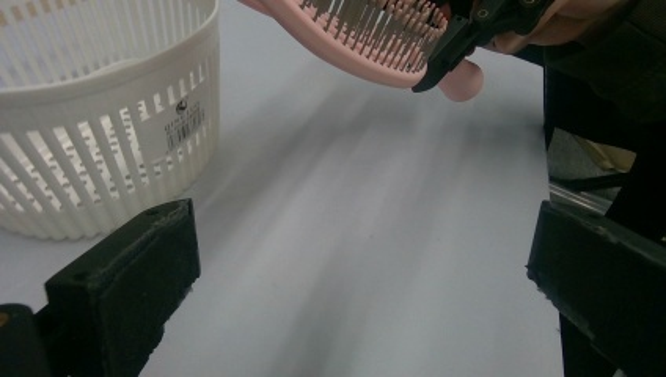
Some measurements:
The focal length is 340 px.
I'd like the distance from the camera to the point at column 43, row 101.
Approx. 12.1cm.

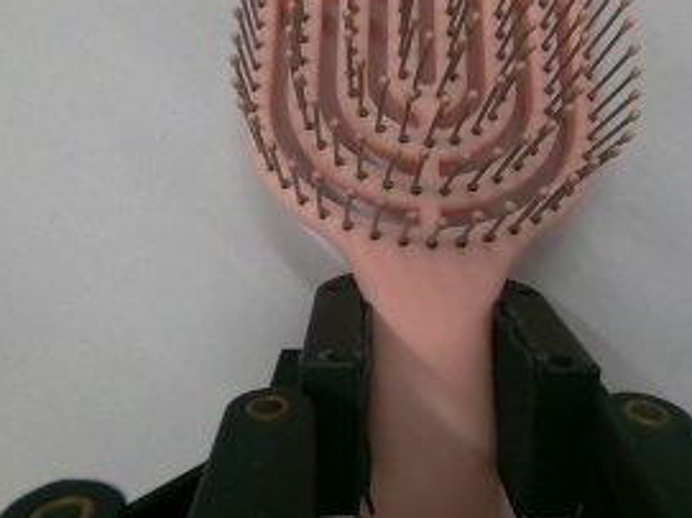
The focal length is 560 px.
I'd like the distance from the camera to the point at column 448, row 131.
Approx. 8.7cm.

